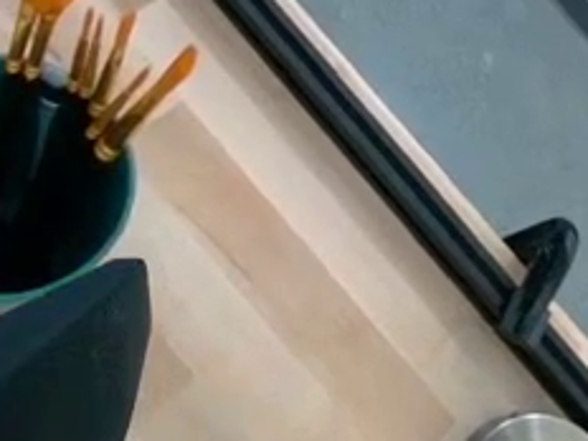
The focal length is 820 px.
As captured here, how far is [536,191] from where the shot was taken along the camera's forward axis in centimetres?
155.3

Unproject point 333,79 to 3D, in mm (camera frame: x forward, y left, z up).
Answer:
(460, -23, 79)

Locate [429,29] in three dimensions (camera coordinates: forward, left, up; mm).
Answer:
(1575, -265, 373)

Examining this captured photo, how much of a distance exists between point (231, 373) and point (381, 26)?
1.227 meters

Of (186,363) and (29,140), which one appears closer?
(29,140)

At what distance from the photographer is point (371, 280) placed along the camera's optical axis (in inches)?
17.70

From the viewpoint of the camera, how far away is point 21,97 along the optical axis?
0.987ft

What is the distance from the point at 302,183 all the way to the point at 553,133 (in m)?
1.270

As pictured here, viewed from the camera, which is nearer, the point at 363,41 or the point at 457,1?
the point at 363,41

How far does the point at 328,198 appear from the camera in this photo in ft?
1.498

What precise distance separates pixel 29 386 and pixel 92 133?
0.742 ft

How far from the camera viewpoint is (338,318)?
1.436ft

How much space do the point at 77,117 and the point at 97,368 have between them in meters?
0.221

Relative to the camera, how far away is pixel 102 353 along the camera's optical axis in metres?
0.095

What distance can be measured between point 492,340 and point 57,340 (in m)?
0.404

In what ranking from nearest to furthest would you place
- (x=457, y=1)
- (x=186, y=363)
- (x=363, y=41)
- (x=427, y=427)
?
(x=186, y=363) < (x=427, y=427) < (x=363, y=41) < (x=457, y=1)

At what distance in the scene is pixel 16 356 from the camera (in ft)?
0.265

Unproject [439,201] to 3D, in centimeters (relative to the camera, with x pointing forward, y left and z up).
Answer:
(45.6, -8.2, 1.1)

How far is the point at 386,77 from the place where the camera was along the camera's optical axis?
1.514m

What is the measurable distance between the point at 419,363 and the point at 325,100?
15.2 centimetres

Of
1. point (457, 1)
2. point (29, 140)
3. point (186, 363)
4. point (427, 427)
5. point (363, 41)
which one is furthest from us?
point (457, 1)

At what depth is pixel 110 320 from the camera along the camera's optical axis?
97 mm

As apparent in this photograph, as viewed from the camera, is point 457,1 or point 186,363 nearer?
point 186,363
